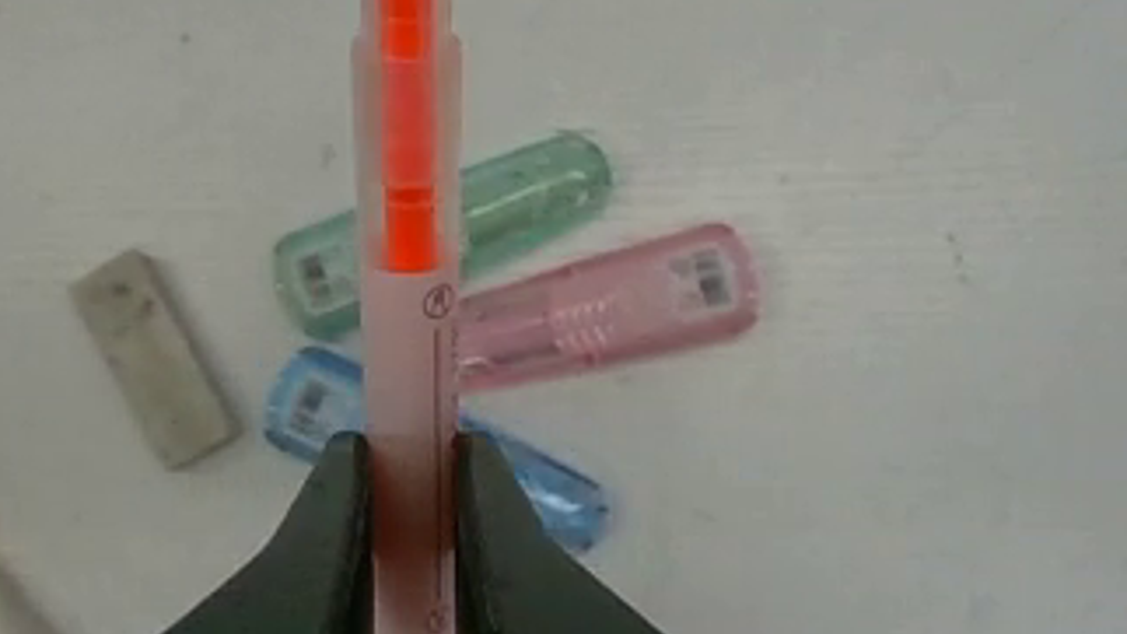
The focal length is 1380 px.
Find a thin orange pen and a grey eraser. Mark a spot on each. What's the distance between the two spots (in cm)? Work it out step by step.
Thin orange pen: at (407, 47), depth ≈ 12.4 cm
Grey eraser: at (117, 299), depth ≈ 34.7 cm
Offset across the image ≈ 8.1 cm
Depth offset = 34.7 - 12.4 = 22.3 cm
Total distance = sqrt(offset across the image^2 + depth offset^2) = sqrt(8.1^2 + 22.3^2) = 23.7 cm
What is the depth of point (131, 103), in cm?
36.2
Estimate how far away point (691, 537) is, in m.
0.33
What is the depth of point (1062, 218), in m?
0.32
